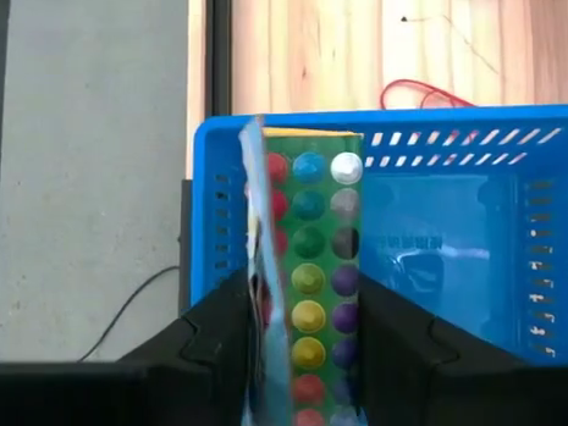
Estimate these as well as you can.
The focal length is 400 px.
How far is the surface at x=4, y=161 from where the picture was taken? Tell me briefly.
I'd estimate 1.31 meters.
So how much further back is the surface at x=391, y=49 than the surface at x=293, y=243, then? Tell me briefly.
0.26 meters more distance.
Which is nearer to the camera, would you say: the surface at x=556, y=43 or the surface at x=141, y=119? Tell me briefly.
The surface at x=556, y=43.
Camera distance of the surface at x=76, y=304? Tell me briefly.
Estimated at 1.23 meters.
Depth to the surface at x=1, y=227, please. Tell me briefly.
1.29 meters from the camera.
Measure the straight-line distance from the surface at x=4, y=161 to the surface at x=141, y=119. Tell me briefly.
It's about 0.52 meters.
